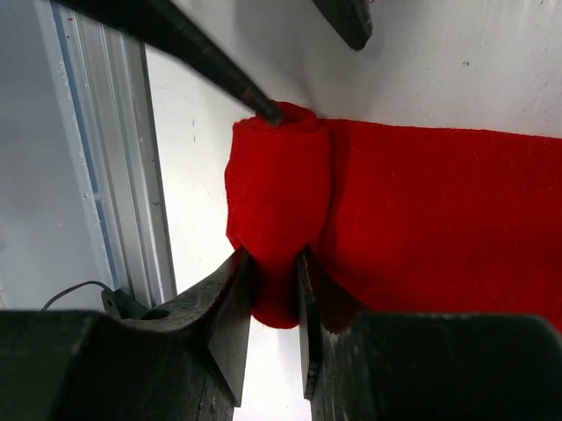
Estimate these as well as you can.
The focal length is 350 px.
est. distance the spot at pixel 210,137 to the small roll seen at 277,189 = 7.1 centimetres
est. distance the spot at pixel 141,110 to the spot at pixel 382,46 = 14.5 centimetres
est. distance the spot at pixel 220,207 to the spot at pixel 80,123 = 13.5 centimetres
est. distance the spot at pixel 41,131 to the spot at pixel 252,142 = 25.4 centimetres
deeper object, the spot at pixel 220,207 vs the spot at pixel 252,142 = the spot at pixel 220,207
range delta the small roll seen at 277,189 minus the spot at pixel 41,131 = -16.2 centimetres
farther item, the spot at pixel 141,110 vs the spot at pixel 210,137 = the spot at pixel 141,110
